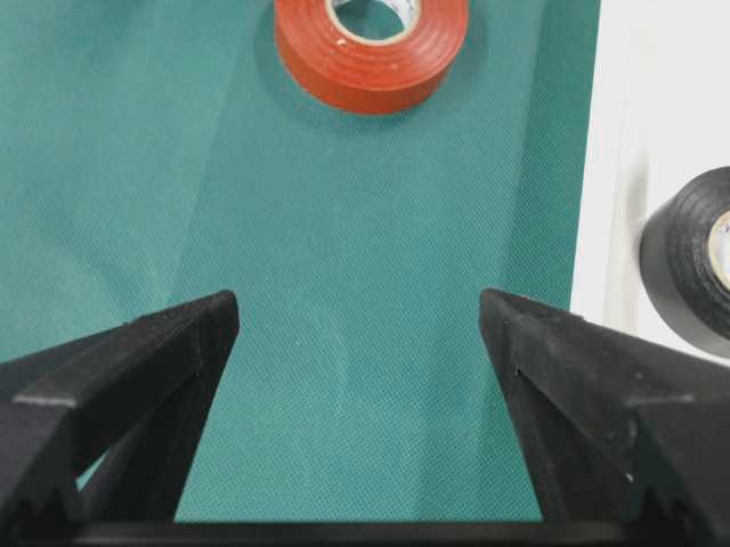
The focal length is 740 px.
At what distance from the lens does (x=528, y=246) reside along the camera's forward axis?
28.2 cm

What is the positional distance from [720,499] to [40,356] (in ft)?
0.294

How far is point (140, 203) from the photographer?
269 millimetres

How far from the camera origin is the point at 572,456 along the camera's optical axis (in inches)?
4.81

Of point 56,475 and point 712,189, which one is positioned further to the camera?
point 712,189

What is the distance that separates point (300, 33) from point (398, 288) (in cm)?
10.1

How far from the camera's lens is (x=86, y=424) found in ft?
0.294

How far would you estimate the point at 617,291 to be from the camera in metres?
0.280

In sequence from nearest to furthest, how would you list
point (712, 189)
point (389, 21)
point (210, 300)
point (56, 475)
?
point (56, 475) < point (210, 300) < point (712, 189) < point (389, 21)

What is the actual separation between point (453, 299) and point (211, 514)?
0.113 metres

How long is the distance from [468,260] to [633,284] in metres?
0.064

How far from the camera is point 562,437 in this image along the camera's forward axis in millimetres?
125

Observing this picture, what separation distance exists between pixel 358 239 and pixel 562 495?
16.9cm

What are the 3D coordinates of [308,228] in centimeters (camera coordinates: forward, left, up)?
(27.4, 1.9, 2.1)

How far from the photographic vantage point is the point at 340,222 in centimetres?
27.6

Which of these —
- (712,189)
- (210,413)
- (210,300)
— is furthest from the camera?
(712,189)

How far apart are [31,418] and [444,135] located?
0.231 m

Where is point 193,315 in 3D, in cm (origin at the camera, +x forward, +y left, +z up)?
(13.1, 3.0, -0.5)

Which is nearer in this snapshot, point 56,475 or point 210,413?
point 56,475

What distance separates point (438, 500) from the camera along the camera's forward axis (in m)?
0.252

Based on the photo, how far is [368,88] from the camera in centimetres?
27.2

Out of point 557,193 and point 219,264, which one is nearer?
point 219,264

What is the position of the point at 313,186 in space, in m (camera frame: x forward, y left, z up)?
(0.279, 0.018, 0.037)
